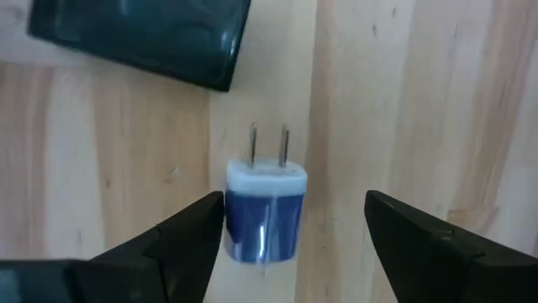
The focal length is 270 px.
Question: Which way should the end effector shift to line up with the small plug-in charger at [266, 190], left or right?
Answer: Left.

